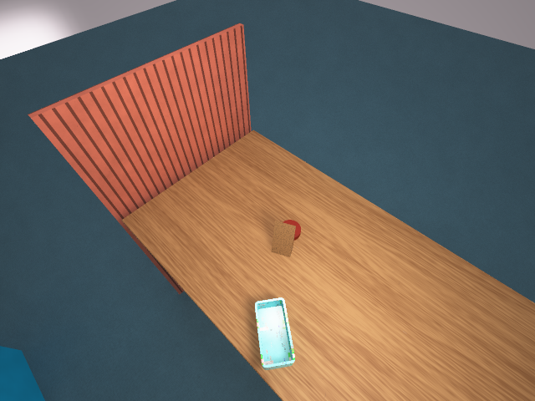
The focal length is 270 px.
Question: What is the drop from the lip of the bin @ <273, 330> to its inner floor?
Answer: 2.2 inches.

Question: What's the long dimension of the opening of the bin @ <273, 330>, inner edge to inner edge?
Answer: 5.5 inches.

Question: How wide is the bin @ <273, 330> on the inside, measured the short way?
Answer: 2.7 inches.

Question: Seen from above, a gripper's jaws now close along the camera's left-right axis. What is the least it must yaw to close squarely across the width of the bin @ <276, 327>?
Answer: 8°.

